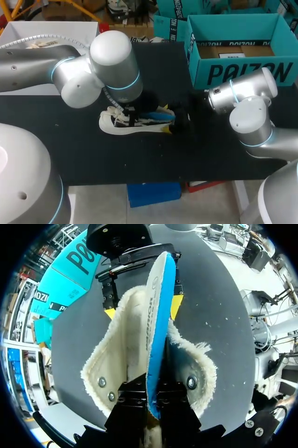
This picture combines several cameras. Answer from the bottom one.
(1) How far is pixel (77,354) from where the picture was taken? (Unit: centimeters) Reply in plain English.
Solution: The camera is separated from pixel (77,354) by 19.2 centimeters.
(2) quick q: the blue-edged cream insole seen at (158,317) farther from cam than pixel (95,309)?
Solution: no
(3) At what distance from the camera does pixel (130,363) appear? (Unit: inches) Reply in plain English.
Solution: The depth of pixel (130,363) is 5.9 inches.
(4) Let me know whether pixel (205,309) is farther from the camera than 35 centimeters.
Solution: no
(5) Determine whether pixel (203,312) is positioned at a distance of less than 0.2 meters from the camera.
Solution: yes
